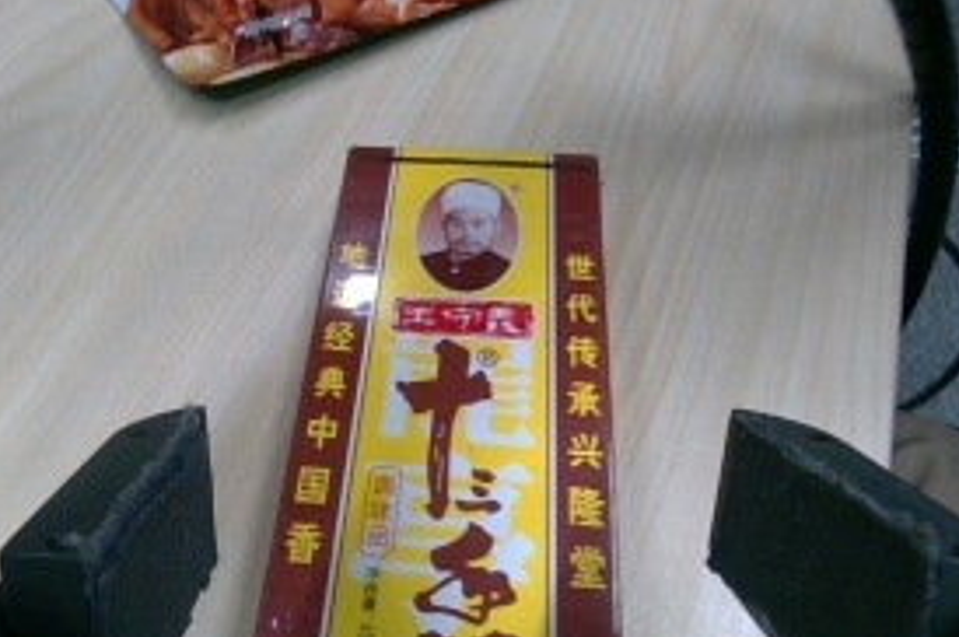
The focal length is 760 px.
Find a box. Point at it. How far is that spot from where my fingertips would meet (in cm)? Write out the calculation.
Where the fingertips would meet: pixel (464, 460), depth ≈ 11.4 cm
Box: pixel (442, 596), depth ≈ 12.3 cm
Ahead = object depth - fingertip depth = 12.3 - 11.4 = 0.9 cm
Right of the fingertips ≈ -0.3 cm
Down from the fingertips ≈ 2.3 cm
Distance = sqrt(ahead^2 + right^2 + down^2) = sqrt(0.9^2 + (-0.3)^2 + 2.3^2) = 2.5 cm
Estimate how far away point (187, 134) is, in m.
0.219
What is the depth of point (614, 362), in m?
0.174
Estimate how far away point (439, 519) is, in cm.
12.9
